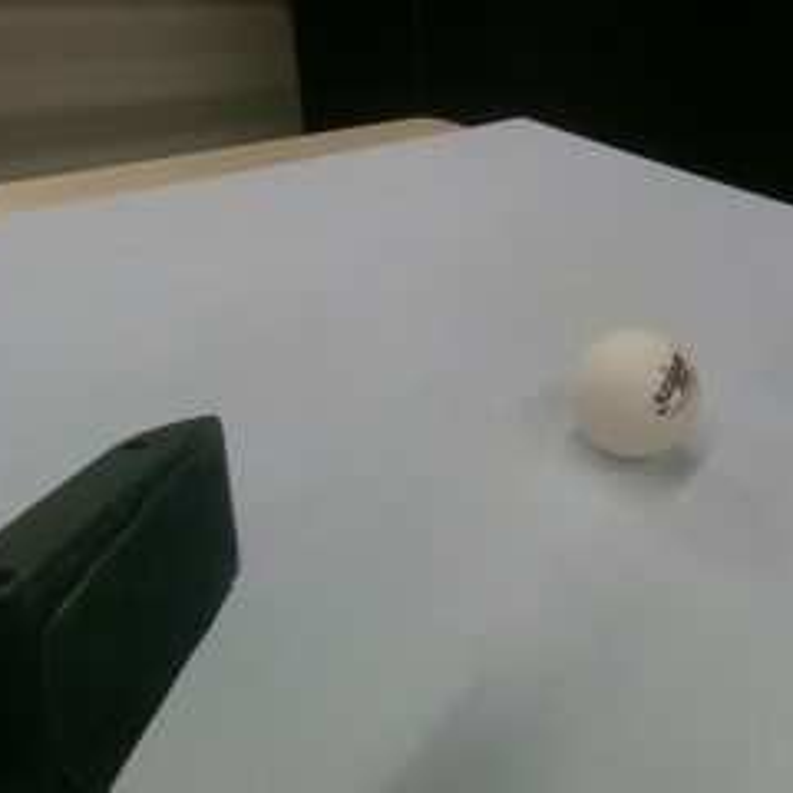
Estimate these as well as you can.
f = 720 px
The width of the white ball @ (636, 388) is 0.03 metres.
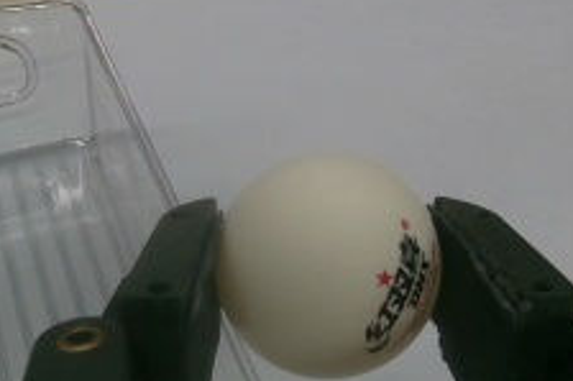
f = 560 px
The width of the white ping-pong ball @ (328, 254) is 0.03 metres.
